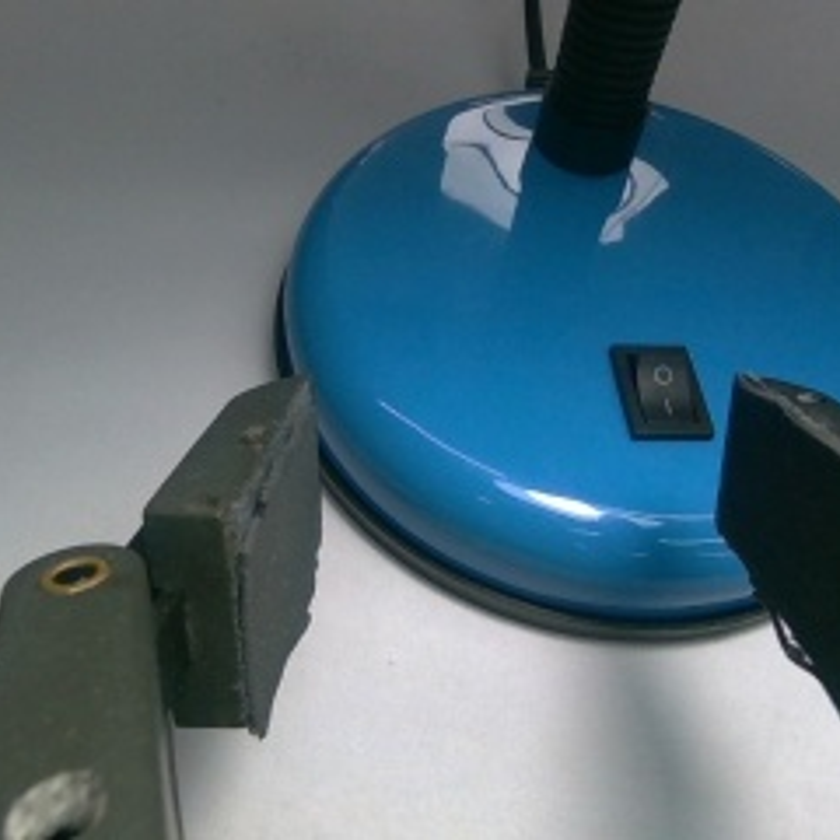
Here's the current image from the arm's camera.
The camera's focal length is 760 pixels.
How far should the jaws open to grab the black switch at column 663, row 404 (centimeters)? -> 1.5 cm
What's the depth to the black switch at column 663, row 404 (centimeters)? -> 13.5 cm
